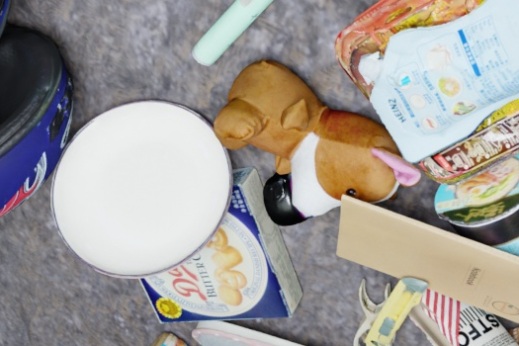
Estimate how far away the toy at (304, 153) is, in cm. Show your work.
Opposite edges: (256, 60), (368, 202)
Actual size ≈ 17.4 cm
Size in the image = √((368 - 256)² + (202 - 60)²) = 181 px
Focal length ≈ 910 px
Distance from the camera = focal length × actual size / size in the image = 910 × 17.4 / 181 = 87.5 cm
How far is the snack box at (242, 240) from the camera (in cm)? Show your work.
Opposite edges: (140, 283), (300, 283)
Actual size ≈ 18.3 cm
Size in the image = 300 - 140 = 160 px
Distance from the camera = focal length × actual size / size in the image = 910 × 18.3 / 160 = 104.1 cm
